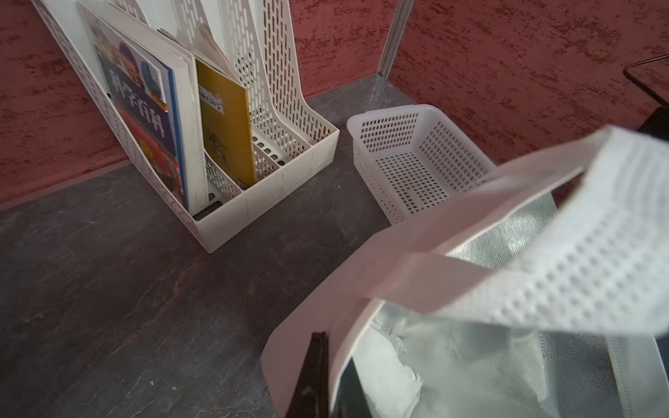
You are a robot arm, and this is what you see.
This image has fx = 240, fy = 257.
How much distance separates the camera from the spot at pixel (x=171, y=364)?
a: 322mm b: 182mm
a
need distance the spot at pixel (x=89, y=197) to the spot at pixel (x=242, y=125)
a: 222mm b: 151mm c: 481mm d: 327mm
d
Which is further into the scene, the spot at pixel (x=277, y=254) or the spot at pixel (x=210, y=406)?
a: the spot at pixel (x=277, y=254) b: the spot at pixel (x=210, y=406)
a
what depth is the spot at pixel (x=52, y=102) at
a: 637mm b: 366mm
b
